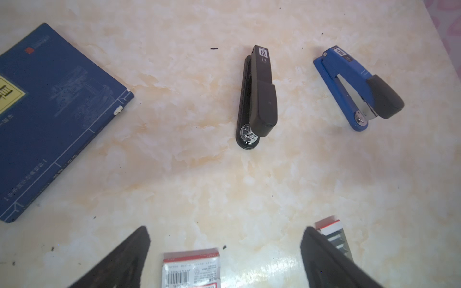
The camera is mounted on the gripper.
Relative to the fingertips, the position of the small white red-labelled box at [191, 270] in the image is lower.
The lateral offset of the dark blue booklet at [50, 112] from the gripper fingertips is 209 millimetres left.
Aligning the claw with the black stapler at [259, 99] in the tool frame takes 45 millimetres right and 44 millimetres up.
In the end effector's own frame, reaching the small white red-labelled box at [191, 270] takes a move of 38 millimetres left, 123 millimetres down and 46 millimetres forward.
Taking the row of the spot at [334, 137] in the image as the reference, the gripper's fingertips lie below it.
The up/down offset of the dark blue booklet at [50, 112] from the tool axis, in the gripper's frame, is 32 millimetres up.
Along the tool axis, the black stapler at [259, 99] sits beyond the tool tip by 135 millimetres.
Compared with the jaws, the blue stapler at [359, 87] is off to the right.
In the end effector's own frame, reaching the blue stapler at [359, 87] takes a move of 229 millimetres right, 46 millimetres up and 216 millimetres forward.
